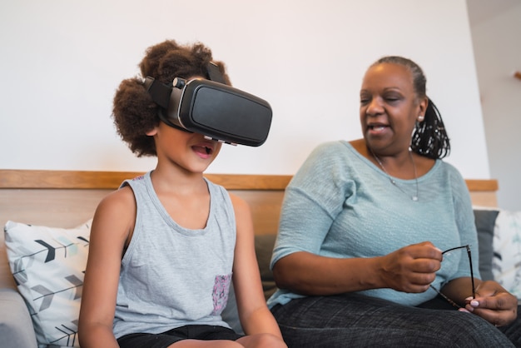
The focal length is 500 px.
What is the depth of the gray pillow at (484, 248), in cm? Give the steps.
Edge pixels: (486, 209), (486, 280)
Real size ≈ 25.6 cm
Apparent size = 280 - 209 = 71 px
Depth = focal length · real size / apparent size = 500 · 25.6 / 71 = 180.3 cm
